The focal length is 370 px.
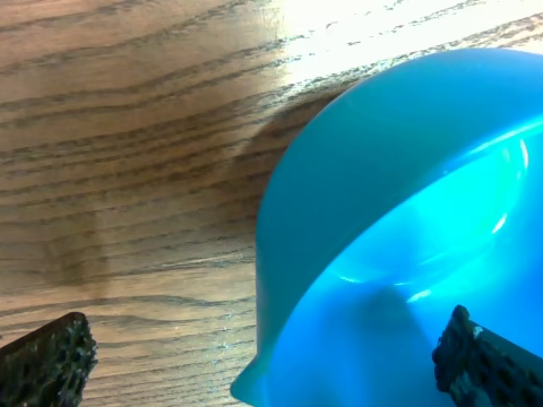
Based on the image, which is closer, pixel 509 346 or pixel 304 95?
pixel 509 346

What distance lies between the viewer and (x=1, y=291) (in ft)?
0.343

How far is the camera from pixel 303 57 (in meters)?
0.093

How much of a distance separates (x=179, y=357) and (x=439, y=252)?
88 mm

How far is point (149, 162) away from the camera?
97 mm

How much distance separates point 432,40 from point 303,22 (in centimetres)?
3.4

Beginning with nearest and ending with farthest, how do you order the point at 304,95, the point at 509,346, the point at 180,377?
the point at 509,346 → the point at 304,95 → the point at 180,377

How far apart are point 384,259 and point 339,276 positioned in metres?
0.014

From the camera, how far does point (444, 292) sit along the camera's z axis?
11.5 cm

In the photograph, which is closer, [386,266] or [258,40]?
[258,40]

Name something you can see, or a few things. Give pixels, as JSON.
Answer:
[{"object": "scoop", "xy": [441, 170]}]

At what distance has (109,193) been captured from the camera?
0.099m

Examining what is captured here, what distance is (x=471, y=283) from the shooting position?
0.115m

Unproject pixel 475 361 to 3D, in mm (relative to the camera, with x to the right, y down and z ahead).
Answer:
(47, 36, 83)

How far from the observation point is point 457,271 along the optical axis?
0.115m

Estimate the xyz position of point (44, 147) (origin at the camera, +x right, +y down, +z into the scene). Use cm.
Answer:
(-5.9, -1.4, 9.4)

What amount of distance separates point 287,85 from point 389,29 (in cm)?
2.9

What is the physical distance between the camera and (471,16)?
93 millimetres
